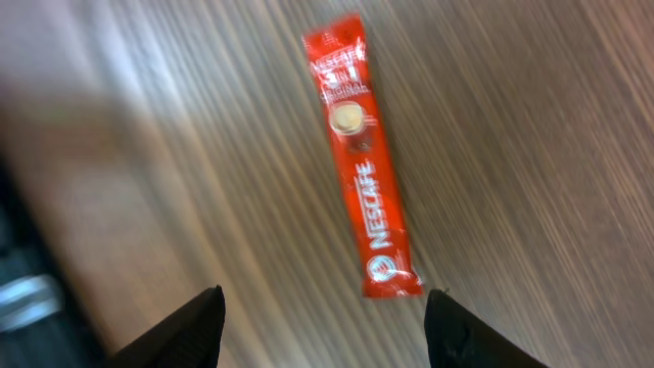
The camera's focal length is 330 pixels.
Query: fingers -> the slim red foil snack stick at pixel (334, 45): lateral, vertical, depth?
A) 0.005 meters to the right, 0.064 meters down, 0.128 meters forward B) 0.005 meters to the right, 0.064 meters up, 0.128 meters forward
Result: B
